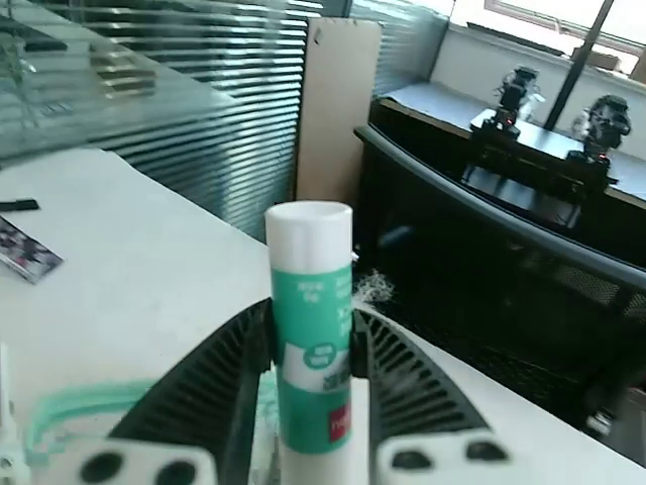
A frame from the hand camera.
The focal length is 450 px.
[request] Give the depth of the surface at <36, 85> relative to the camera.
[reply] 680 millimeters
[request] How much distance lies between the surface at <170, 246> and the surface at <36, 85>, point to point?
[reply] 329 millimeters
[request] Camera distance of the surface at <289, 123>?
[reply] 1227 millimeters
